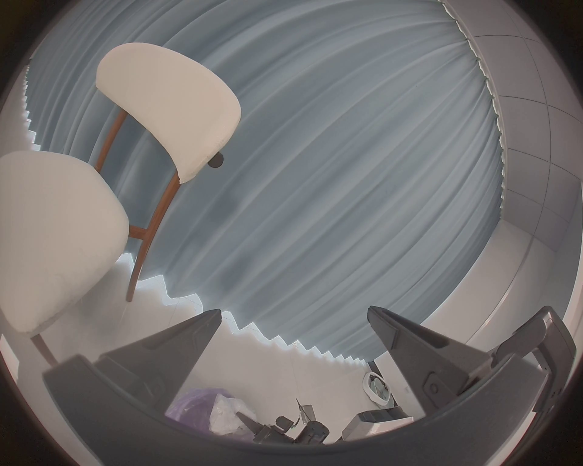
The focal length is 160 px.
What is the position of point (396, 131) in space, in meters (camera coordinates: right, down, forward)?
(0.418, -0.405, 0.482)

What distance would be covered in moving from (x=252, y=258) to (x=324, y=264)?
0.989ft

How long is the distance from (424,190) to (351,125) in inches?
20.47

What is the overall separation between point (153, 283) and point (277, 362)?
81.5 centimetres

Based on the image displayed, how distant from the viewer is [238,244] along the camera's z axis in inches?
23.86

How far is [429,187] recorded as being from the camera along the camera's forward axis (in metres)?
0.635

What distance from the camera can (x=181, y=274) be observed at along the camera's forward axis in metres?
0.545

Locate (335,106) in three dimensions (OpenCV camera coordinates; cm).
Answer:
(14.8, -42.7, 42.6)

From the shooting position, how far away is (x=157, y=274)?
573 millimetres

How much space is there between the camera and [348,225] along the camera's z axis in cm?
64.9

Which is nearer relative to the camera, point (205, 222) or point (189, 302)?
point (205, 222)

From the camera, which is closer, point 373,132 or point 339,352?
point 373,132

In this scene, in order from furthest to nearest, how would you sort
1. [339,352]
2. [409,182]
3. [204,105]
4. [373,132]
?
[339,352]
[409,182]
[373,132]
[204,105]

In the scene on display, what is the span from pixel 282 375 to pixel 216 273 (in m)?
0.718

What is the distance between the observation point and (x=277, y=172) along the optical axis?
1.542ft

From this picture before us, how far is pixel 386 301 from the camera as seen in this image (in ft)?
3.076

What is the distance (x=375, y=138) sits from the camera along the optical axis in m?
0.497

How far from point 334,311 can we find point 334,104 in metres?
0.995

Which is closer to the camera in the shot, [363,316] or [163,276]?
[163,276]

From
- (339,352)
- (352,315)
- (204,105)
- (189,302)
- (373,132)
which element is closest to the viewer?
(204,105)

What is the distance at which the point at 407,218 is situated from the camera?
69.0 centimetres

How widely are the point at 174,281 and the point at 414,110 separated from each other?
127.3cm

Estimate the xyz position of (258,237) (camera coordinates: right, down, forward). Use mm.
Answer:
(-125, 14, 607)
